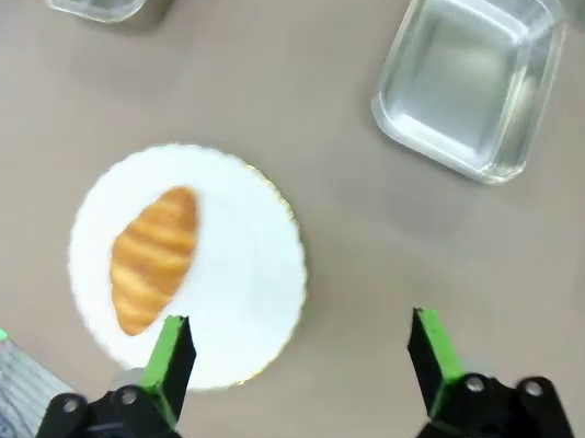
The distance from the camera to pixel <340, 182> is 33.2 cm.
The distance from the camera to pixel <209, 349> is 33.8 cm.
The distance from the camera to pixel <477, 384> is 8.9 cm.
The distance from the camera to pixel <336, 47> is 32.7 cm.
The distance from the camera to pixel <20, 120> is 35.7 cm.
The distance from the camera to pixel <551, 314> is 31.7 cm.
